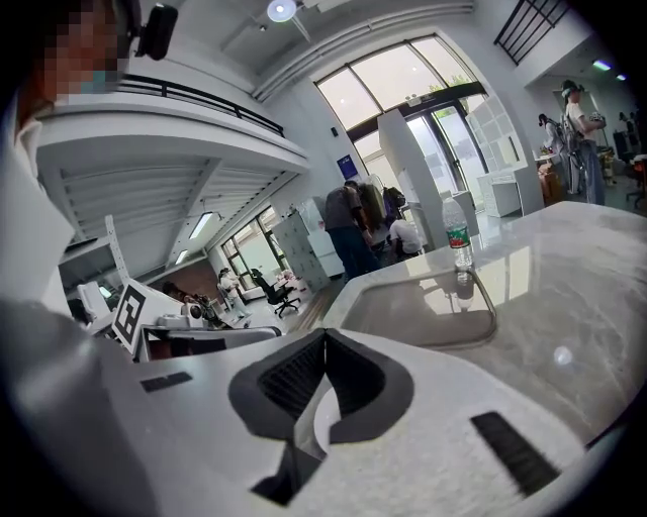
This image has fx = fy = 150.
Operator: Is it the spot at (x=250, y=210) or the spot at (x=290, y=329) that's closer to the camera? Tell me briefly.
Robot: The spot at (x=290, y=329) is closest.
Operator: Is it the spot at (x=440, y=198) or the spot at (x=282, y=253) that's closer to the camera? Tell me briefly.
Robot: The spot at (x=440, y=198) is closest.
Operator: Is it the spot at (x=251, y=189) or the spot at (x=347, y=159) that's closer to the camera? Tell me briefly.
Robot: The spot at (x=347, y=159) is closest.
Operator: Quick one: depth of the spot at (x=368, y=310)? Tell me briefly.
Robot: 1.4 ft.
Operator: Measure how far the spot at (x=282, y=253) and the spot at (x=251, y=189) are from each other. Tell me briefly.
Robot: Around 6.7 ft.
Operator: So how far is the spot at (x=440, y=198) from the spot at (x=368, y=310)? Tell me briefly.
Robot: Straight line: 5.4 ft.
